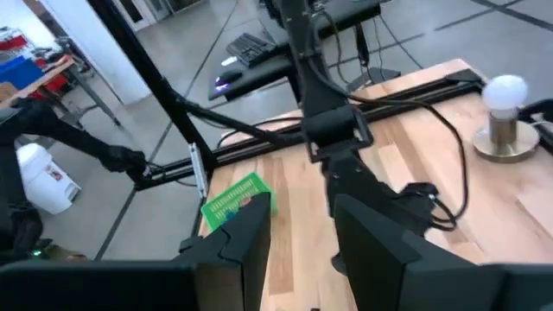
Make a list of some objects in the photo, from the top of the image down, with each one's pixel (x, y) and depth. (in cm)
black desk: [346, 14]; 103.2 cm
black keyboard: [251, 50]; 125.8 cm
wooden workbench: [68, 61]; 346.3 cm
blue plastic bin: [21, 72]; 305.5 cm
black computer mouse: [227, 77]; 114.8 cm
lamp with white bulb: [506, 139]; 50.9 cm
white bucket: [45, 184]; 262.9 cm
green plastic basket: [227, 203]; 66.9 cm
wooden workbench: [509, 216]; 44.3 cm

